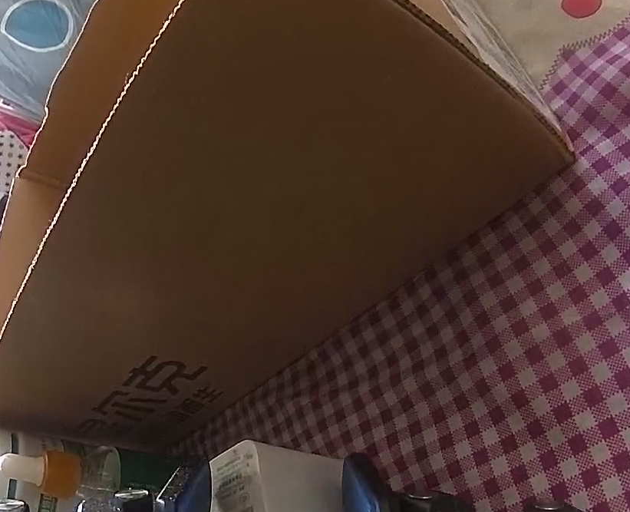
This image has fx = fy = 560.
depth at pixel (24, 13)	138.1 cm
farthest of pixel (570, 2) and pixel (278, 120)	Pixel (570, 2)
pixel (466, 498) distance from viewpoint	13.6 cm
